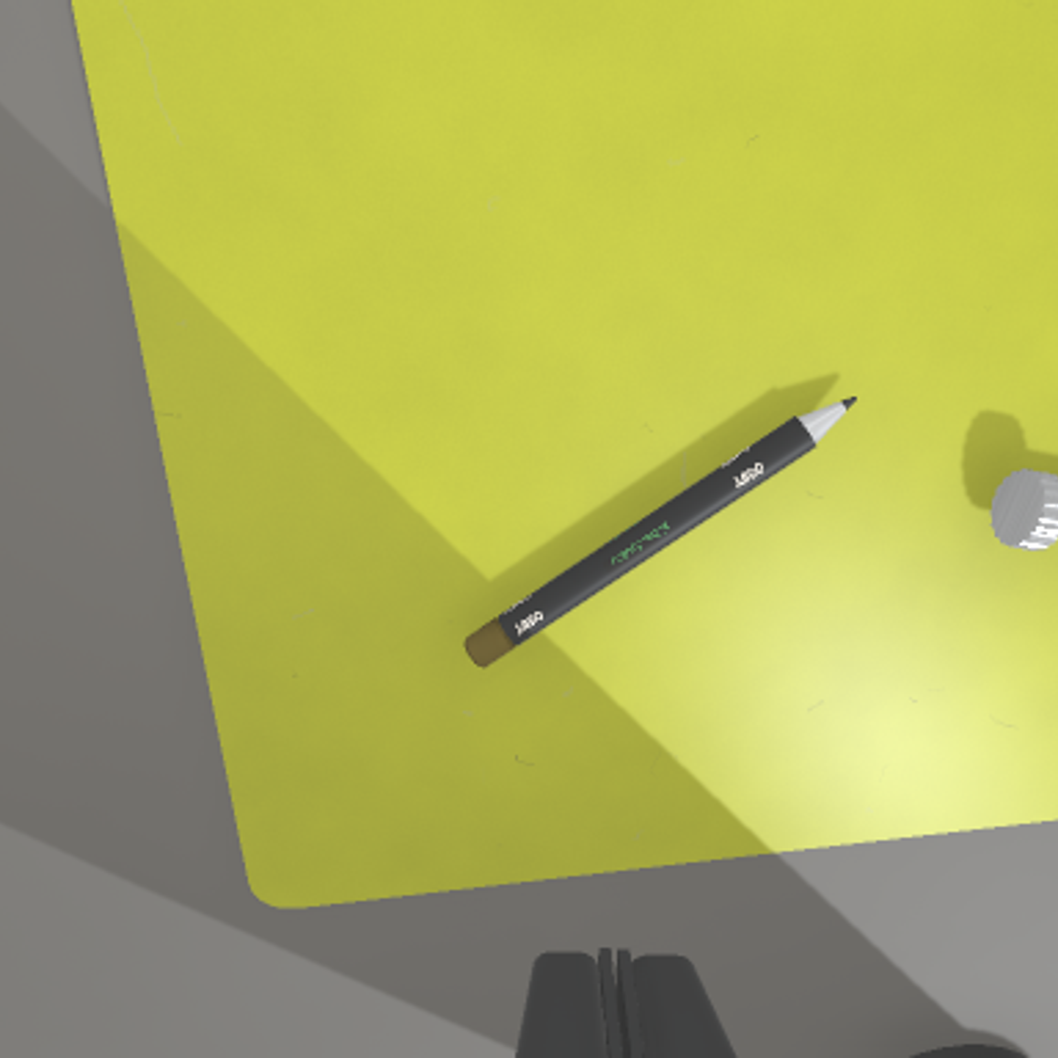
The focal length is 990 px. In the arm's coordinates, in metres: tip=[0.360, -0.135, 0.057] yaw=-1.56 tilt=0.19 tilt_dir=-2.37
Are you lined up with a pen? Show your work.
Pen: pixel (651, 533)
Spot straight below the gripper: (481, 444)
Gap right in the picture ~ 0.039 m
Gap up in the picture ~ -0.019 m
Picture right, in the arm's axes = (cos(yaw), sin(yaw)) = (cos(-1.56), sin(-1.56)) = (0.011, -1.000)
Picture up, in the arm's axes = (-sin(yaw), cos(yaw)) = (1.000, 0.011)
Move = gap right * picture right + gap up * picture up = 0.039 * (0.011, -1.000) + (-0.019) * (1.000, 0.011) = (-0.019, -0.039) m
Target = tip + move = (0.360, -0.135) + (-0.019, -0.039) = (0.341, -0.174) m
Distance to move = sqrt((-0.019)**2 + (-0.039)**2) = 0.043 m
Lined up (within 0.02 m)? 0.043 >= 0.02, so no
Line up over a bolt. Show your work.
Bolt: pixel (1045, 513)
Spot straight below the gripper: (481, 444)
Gap right in the picture ~ 0.130 m
Gap up in the picture ~ -0.012 m
Picture right, in the arm's axes = (cos(yaw), sin(yaw)) = (cos(-1.56), sin(-1.56)) = (0.011, -1.000)
Picture up, in the arm's axes = (-sin(yaw), cos(yaw)) = (1.000, 0.011)
Move = gap right * picture right + gap up * picture up = 0.130 * (0.011, -1.000) + (-0.012) * (1.000, 0.011) = (-0.011, -0.130) m
Target = tip + move = (0.360, -0.135) + (-0.011, -0.130) = (0.349, -0.265) m
Distance to move = sqrt((-0.011)**2 + (-0.130)**2) = 0.130 m
Lined up to begin with (within 0.02 m)? 0.130 >= 0.02, so no
